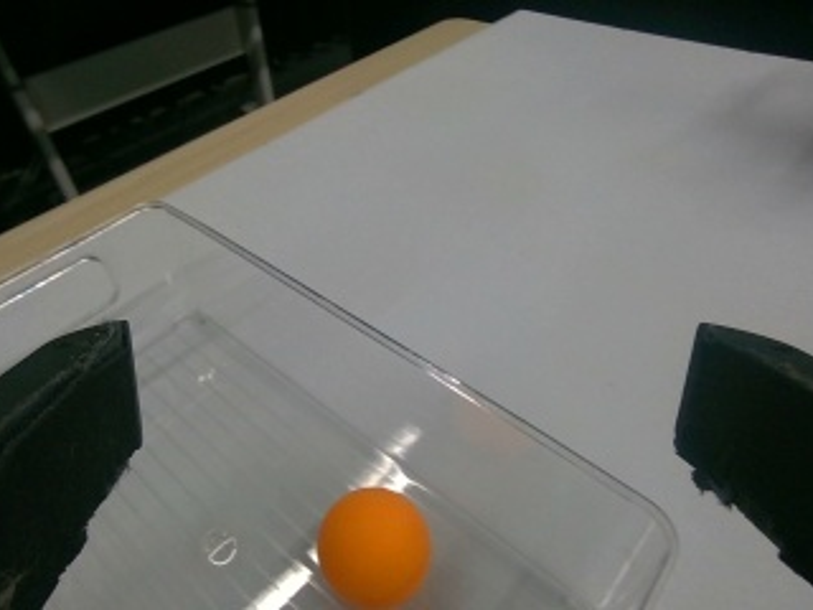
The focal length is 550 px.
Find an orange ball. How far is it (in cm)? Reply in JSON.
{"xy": [374, 547], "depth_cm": 18.3}
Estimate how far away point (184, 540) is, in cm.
23.0
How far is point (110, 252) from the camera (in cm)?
27.6
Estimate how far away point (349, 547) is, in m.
0.184
